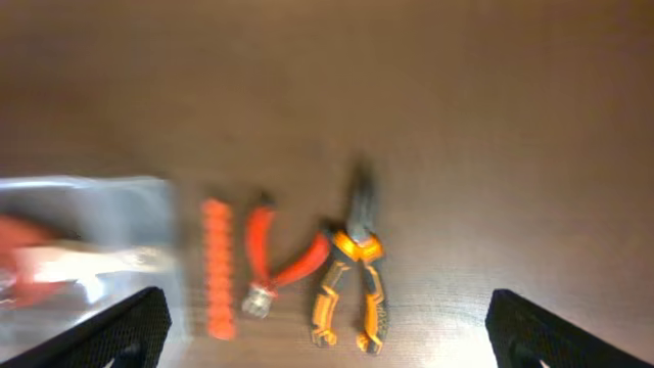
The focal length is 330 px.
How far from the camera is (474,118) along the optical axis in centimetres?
28.4

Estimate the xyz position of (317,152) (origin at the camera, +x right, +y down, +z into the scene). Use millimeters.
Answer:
(-6, -26, 295)

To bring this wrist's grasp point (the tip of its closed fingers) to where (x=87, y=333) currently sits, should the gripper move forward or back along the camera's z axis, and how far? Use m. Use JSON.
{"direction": "back", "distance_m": 0.029}

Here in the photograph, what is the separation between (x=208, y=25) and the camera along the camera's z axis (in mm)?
289

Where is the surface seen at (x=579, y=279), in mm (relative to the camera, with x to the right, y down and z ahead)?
(228, 86, 293)

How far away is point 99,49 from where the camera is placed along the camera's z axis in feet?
0.976

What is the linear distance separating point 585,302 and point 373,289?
18.9 cm

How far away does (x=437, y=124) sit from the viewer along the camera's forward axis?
28.6 cm

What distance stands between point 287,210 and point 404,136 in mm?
122

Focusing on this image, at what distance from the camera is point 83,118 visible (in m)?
0.305

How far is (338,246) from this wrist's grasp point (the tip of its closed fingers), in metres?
0.210

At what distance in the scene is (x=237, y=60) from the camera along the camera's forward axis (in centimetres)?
29.1

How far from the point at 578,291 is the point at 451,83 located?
0.219m

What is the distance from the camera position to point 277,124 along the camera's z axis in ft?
0.966

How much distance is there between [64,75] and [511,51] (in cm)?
39.7

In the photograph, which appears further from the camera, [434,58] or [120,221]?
[120,221]

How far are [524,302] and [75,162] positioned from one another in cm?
36.8

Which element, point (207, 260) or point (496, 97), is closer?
point (496, 97)

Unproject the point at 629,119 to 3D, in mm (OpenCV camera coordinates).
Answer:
(258, -54, 277)

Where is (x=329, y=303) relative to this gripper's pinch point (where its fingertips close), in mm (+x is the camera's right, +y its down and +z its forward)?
(5, 77, 213)

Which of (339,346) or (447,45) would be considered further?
(339,346)

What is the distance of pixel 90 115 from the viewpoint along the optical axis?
0.304m

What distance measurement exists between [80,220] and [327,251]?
0.239m

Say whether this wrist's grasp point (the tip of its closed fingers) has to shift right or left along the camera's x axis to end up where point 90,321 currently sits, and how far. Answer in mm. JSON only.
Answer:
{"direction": "left", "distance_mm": 50}

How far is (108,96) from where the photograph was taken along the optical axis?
11.86 inches
